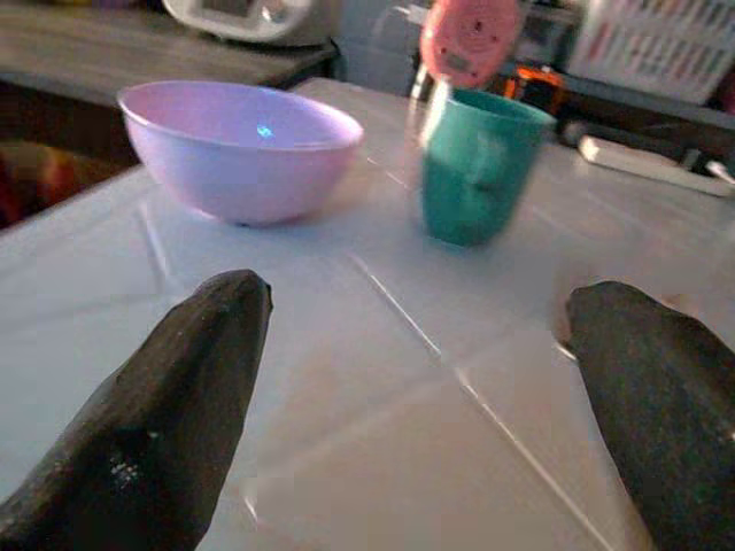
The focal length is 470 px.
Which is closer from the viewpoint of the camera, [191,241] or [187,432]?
[187,432]

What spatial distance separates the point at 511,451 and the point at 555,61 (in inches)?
27.77

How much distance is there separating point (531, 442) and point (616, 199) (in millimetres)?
392

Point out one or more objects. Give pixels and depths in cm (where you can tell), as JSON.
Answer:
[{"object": "mug", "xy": [473, 168], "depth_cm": 26.8}, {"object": "bowl", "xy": [240, 144]}]

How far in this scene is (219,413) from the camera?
73 millimetres

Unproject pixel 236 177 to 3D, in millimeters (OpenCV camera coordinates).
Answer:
(-67, -46, 235)

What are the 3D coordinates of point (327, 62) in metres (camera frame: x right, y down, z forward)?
(-0.084, -0.436, 0.978)

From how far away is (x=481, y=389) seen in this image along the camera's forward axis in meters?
0.194

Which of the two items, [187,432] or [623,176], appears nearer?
[187,432]

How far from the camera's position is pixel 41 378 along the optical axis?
0.157 metres

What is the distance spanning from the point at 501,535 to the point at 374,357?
82 millimetres

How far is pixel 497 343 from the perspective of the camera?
0.734ft

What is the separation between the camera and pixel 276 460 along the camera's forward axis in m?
0.147

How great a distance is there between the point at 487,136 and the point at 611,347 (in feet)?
0.645

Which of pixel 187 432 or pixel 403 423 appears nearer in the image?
pixel 187 432

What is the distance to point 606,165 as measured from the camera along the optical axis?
1.964ft

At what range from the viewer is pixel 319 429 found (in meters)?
0.161

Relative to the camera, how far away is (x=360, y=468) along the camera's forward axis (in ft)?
0.494
